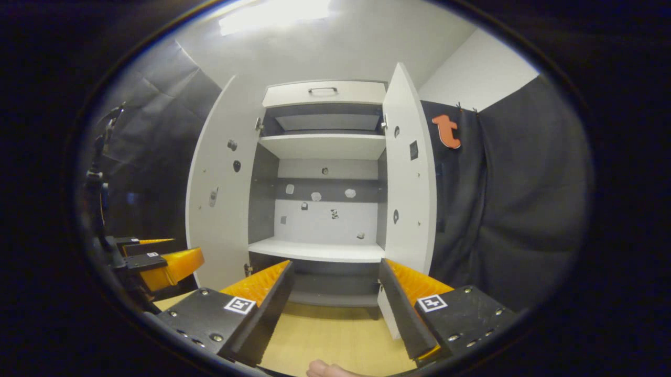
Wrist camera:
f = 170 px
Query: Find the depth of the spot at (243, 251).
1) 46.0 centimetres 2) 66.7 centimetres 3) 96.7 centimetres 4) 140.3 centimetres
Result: 1)
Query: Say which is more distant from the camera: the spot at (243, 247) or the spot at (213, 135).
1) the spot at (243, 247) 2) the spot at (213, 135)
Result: 1)
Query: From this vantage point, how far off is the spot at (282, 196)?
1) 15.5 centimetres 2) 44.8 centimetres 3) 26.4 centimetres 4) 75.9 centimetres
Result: 4)
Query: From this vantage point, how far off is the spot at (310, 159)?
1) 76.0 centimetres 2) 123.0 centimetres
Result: 1)
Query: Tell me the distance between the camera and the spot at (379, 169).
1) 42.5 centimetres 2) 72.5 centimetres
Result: 2)
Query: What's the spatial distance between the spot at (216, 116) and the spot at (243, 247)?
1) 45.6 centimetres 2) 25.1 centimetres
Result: 1)
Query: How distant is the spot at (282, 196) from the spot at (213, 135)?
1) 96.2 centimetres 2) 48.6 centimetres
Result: 2)
